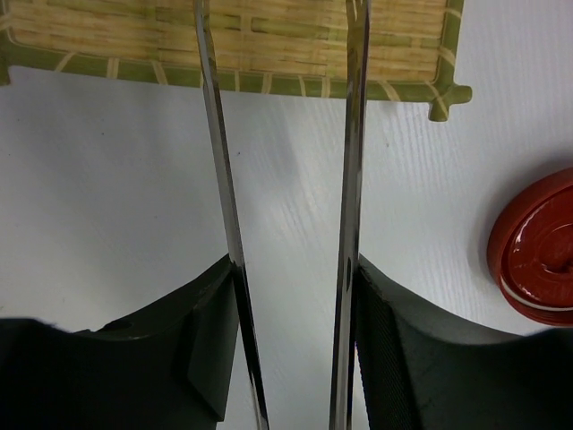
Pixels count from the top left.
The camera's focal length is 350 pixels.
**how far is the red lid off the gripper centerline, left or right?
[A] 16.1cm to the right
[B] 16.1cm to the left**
[A]

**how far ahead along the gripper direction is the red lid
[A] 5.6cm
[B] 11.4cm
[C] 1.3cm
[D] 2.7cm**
[A]

